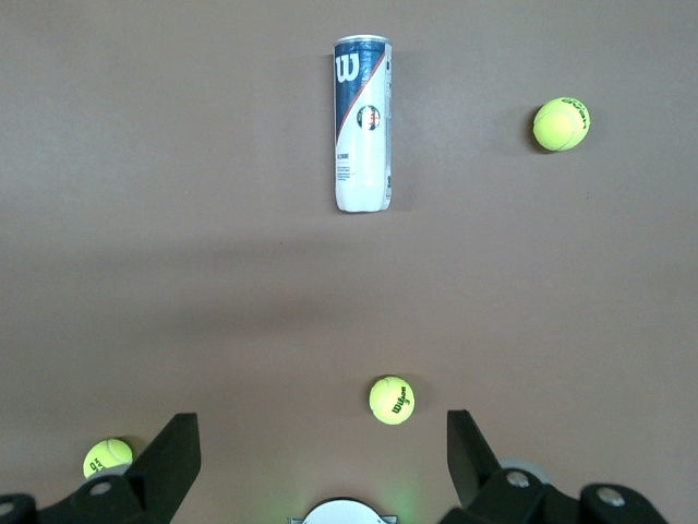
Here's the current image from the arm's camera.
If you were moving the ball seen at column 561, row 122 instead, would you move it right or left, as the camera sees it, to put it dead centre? left
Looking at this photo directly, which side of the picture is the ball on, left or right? right
